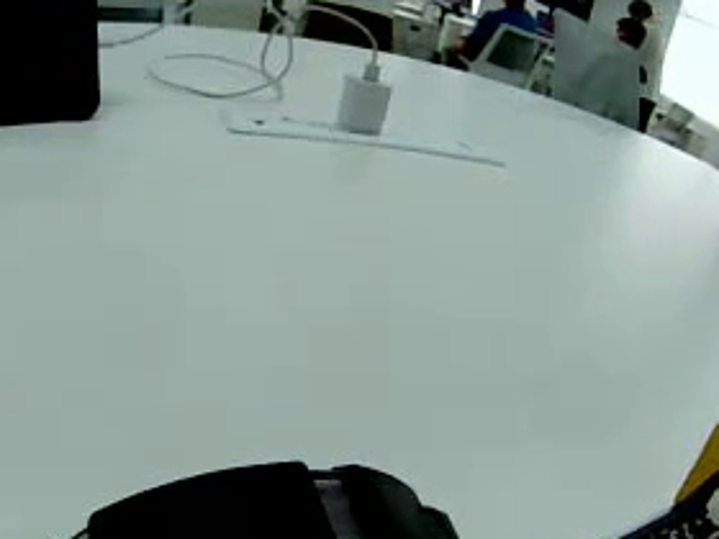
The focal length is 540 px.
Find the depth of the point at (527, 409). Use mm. About 241 mm.
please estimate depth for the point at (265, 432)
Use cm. Its depth is about 19 cm.
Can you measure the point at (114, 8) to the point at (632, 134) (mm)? It's about 2529 mm.
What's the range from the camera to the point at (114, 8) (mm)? I'd say 2466 mm.
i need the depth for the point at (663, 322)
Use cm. About 37 cm.
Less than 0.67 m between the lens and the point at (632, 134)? Nope.
